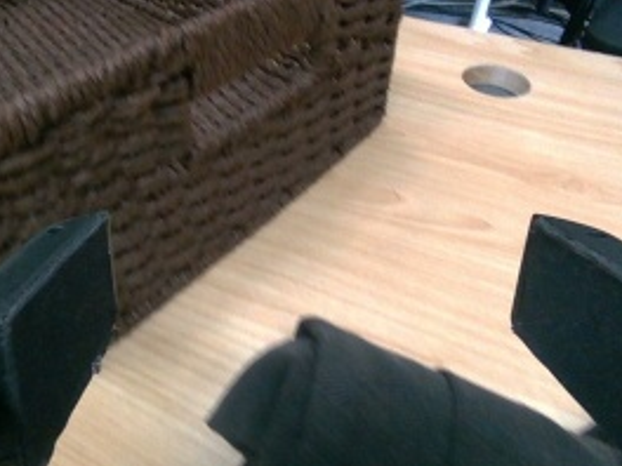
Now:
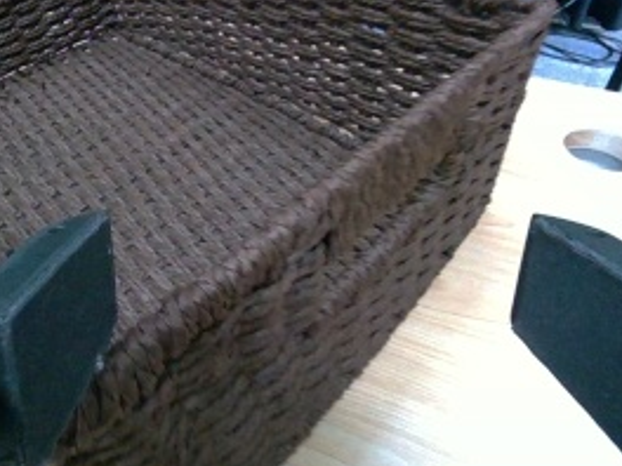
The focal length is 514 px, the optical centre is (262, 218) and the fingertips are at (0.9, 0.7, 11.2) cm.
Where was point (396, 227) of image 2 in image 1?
[269, 97]
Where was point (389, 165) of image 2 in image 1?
[242, 26]
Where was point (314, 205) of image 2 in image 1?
[169, 39]
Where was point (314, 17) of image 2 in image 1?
out of view
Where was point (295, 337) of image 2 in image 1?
[172, 163]
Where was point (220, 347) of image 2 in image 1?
[92, 129]
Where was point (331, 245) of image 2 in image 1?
[193, 82]
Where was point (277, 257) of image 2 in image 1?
[137, 67]
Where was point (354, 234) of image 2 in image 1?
[215, 79]
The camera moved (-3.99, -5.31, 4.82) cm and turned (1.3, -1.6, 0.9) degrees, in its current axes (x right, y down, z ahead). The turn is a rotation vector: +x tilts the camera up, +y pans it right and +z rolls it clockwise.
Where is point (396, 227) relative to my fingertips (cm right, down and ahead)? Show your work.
In image 1: (269, 97)
Lens distortion: small
With the camera's turn undone = (269, 97) rotated by (-1.3, 1.6, -0.9) degrees = (281, 109)
Parallax in y = 109 − 227 = -118 px
Pixels from centre = 109 − 218 = -109 px
Depth = (focal length × move down − pixels from centre × move ahead) ÷ parallax = (514 × (-5.31) − (-109) × 4.82) ÷ (-118) = (-2729.34 − (-525.38)) ÷ (-118) = -2203.96 ÷ (-118) = 18.7 cm
Right of the camera = (x − centre x) × depth ÷ focal length = (396 − 262) × 18.7 ÷ 514 = 4.9 cm
Down from the camera = (y − centre y) × depth ÷ focal length = (227 − 218) × 18.7 ÷ 514 = 0.3 cm
From the fingertips = (right, down, depth) − fingertips = (4.9, 0.3, 18.7) − (0.9, 0.7, 11.2) = (4.0, -0.4, 7.5) cm
Between the fingers? no
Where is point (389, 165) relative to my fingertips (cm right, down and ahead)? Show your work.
In image 1: (242, 26)
Lens distortion: small
With the camera's turn undone = (242, 26) rotated by (-1.3, 1.6, -0.9) degrees = (254, 40)
Parallax in x = 254 − 389 = -135 px
Pixels from centre = 254 − 262 = -8 px
Depth = (focal length × move right − pixels from centre × move ahead) ÷ parallax = (514 × (-3.99) − (-8) × 4.82) ÷ (-135) = (-2050.86 − (-38.56)) ÷ (-135) = -2012.3 ÷ (-135) = 14.9 cm
Right of the camera = (x − centre x) × depth ÷ focal length = (389 − 262) × 14.9 ÷ 514 = 3.7 cm
Down from the camera = (y − centre y) × depth ÷ focal length = (165 − 218) × 14.9 ÷ 514 = -1.5 cm
From the fingertips = (right, down, depth) − fingertips = (3.7, -1.5, 14.9) − (0.9, 0.7, 11.2) = (2.8, -2.2, 3.7) cm
Between the fingers? no
